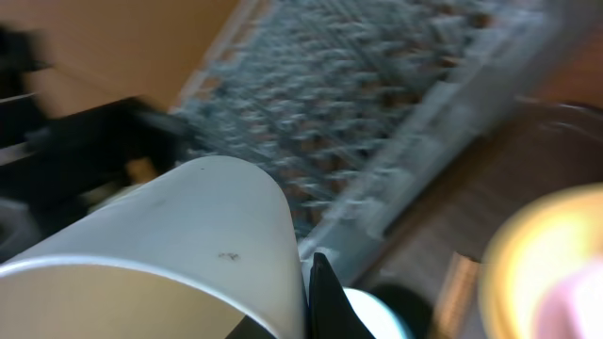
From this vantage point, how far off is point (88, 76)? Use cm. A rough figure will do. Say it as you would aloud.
Sixty-nine centimetres.
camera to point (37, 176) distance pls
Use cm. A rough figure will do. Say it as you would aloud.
Eighteen centimetres.
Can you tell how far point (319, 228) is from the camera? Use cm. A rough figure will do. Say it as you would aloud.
Twenty-nine centimetres.
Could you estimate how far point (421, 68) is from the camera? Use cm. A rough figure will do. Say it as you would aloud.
Thirty-eight centimetres.
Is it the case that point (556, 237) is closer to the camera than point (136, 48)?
Yep.
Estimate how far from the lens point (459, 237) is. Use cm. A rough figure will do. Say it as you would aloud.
Thirty centimetres.
